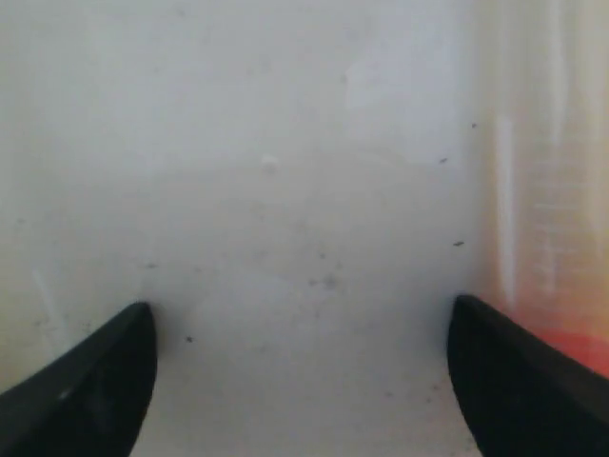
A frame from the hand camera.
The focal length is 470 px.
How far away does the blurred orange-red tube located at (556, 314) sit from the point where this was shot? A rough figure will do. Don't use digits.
twelve centimetres

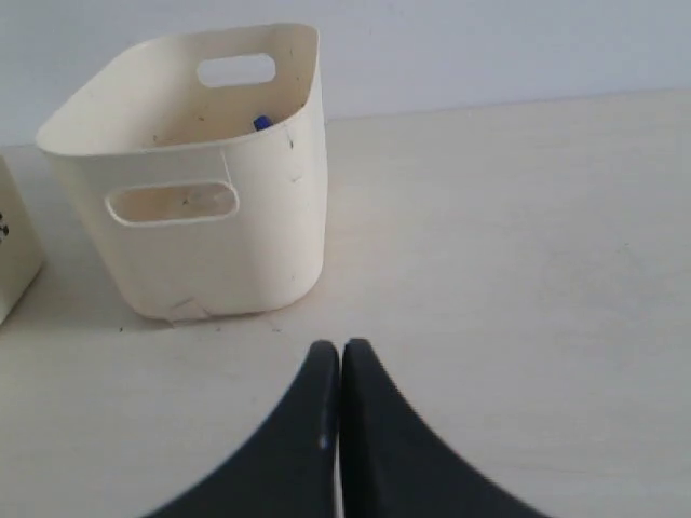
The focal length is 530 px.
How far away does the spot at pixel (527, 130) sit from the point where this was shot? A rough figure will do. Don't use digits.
fifty-seven centimetres

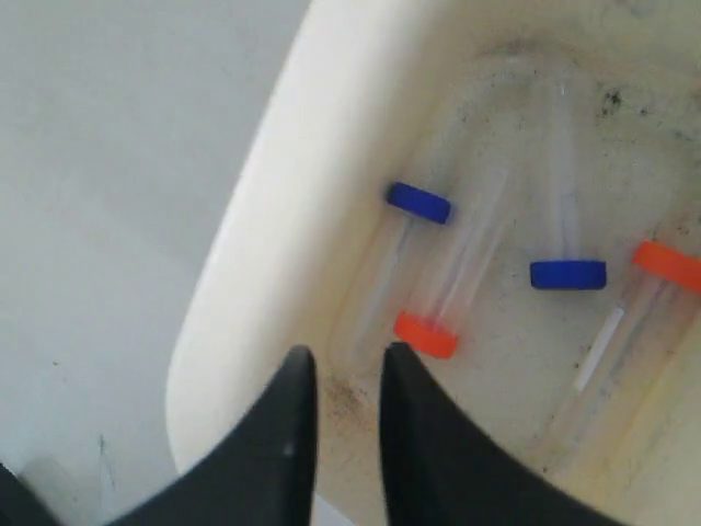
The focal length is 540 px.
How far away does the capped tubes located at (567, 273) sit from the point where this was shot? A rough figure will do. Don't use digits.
twenty-seven centimetres

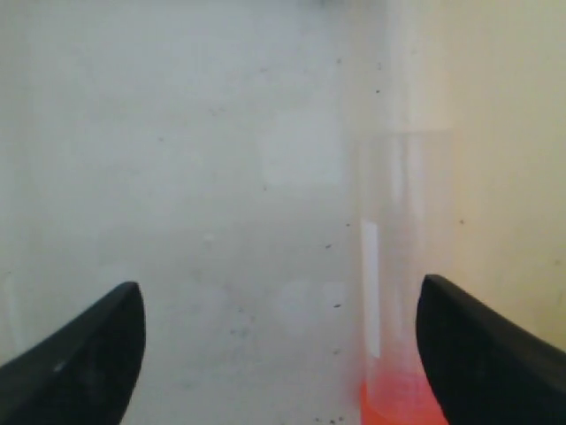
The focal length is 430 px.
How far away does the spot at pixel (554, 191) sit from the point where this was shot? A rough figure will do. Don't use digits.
sixteen centimetres

